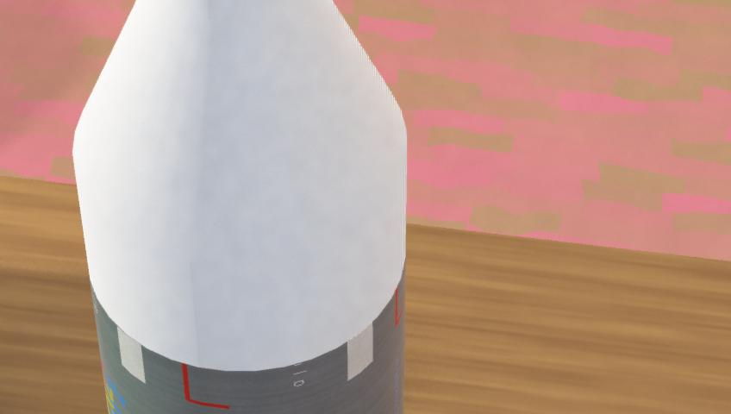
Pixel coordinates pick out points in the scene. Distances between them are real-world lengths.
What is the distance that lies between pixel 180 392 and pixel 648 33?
5.116 ft

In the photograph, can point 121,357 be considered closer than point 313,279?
No

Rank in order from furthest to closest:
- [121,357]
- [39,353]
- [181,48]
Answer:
1. [39,353]
2. [121,357]
3. [181,48]

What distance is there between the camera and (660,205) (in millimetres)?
1884

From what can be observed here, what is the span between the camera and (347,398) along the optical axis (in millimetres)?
527

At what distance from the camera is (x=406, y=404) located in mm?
690

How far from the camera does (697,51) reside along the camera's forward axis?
201.6 cm

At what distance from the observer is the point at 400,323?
537mm

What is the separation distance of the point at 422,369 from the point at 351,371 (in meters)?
0.180

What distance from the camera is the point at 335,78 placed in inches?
18.75

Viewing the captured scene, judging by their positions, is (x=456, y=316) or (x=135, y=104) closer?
(x=135, y=104)

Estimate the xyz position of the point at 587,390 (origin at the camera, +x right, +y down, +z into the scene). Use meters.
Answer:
(0.069, 0.057, 0.694)

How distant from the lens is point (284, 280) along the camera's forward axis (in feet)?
1.595

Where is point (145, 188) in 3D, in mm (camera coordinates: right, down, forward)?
(-47, -4, 479)

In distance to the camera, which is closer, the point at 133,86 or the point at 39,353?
the point at 133,86

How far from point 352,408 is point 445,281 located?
197 mm

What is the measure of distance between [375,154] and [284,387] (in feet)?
0.202

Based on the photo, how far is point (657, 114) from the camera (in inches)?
77.16

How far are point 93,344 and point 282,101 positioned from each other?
257 mm

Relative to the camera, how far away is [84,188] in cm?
49.5

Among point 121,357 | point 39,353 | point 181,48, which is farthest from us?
point 39,353

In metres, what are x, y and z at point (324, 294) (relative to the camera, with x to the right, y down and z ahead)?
(-0.009, 0.019, 0.495)
